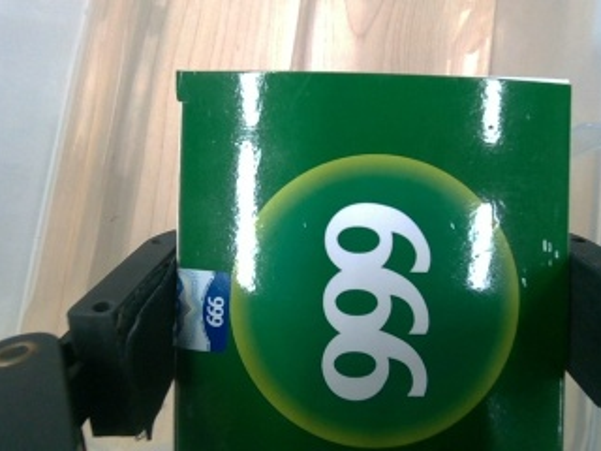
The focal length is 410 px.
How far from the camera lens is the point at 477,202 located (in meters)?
0.073

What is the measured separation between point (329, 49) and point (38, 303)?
7.50 inches

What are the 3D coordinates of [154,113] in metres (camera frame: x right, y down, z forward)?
(-0.074, -0.057, 0.212)

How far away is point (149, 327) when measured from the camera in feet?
0.237

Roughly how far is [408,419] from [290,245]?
0.128 ft

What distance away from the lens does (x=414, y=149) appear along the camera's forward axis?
7.4cm

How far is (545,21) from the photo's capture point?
0.195 meters

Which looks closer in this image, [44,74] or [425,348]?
[425,348]

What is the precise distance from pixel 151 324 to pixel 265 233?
26 millimetres

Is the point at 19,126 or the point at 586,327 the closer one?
the point at 586,327

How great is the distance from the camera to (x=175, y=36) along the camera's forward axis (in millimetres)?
215

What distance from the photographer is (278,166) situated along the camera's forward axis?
0.076 meters

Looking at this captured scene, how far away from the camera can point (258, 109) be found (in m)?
0.076

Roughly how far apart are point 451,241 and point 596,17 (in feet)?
0.654

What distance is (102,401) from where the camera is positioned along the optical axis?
69 millimetres

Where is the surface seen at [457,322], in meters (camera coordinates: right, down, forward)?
(0.029, 0.018, 0.073)

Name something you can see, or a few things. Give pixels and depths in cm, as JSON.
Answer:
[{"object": "green box", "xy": [372, 273], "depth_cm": 7.4}]
